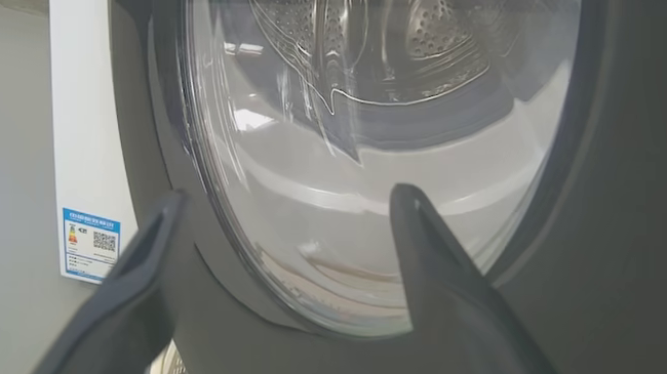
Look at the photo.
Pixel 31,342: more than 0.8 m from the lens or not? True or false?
false

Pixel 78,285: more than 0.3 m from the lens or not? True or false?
true

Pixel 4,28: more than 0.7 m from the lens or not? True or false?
true

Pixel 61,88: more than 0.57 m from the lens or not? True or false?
false

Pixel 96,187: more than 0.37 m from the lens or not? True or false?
true

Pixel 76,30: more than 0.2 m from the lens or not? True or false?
true

